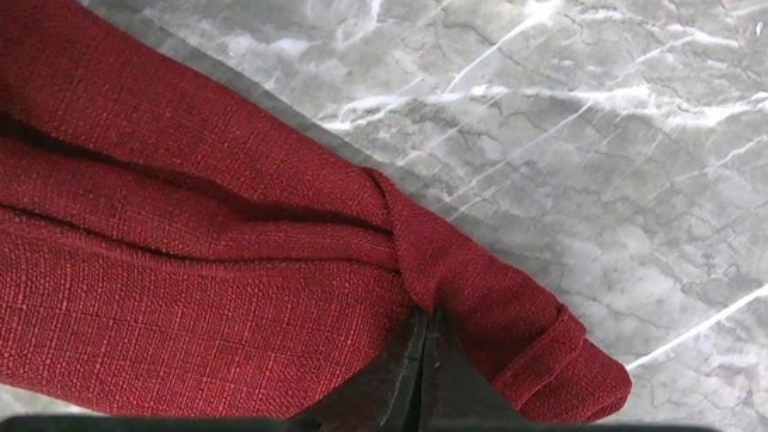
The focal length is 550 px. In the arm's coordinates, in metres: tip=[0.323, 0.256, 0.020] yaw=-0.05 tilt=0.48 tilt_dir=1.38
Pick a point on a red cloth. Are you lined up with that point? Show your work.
Red cloth: pixel (191, 261)
Spot straight below the gripper: (426, 307)
Gap right in the image ≈ -0.055 m
Gap up in the image ≈ 0.024 m
Image right, in the arm's axes = (cos(yaw), sin(yaw)) = (cos(-0.05), sin(-0.05)) = (0.999, -0.050)
Image up, in the arm's axes = (-sin(yaw), cos(yaw)) = (0.050, 0.999)
Move = gap right × image right + gap up × image up = -0.055 × (0.999, -0.050) + 0.024 × (0.050, 0.999) = (-0.054, 0.027) m
Target = tip + move = (0.323, 0.256) + (-0.054, 0.027) = (0.269, 0.283) m
Length of the move = √((-0.054)² + 0.027²) = 0.060 m
Lined up (within 0.02 m)? 0.060 ≥ 0.02, so no
